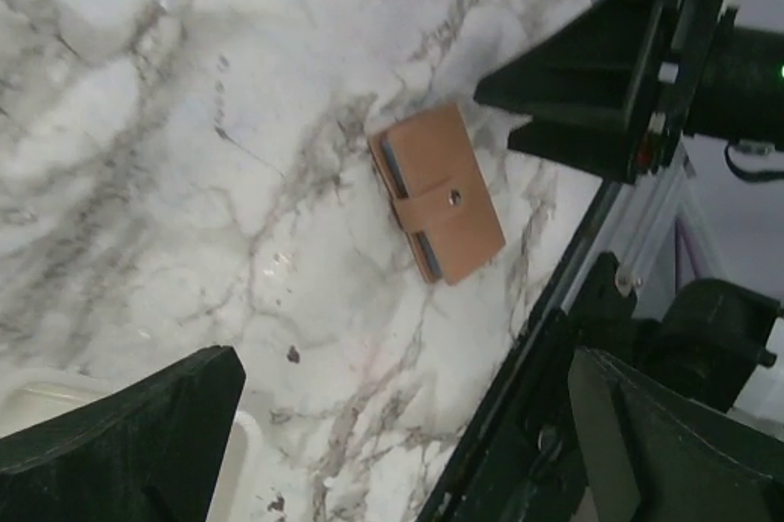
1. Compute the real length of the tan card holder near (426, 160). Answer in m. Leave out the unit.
0.106
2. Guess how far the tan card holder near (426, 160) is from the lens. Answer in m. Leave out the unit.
0.361
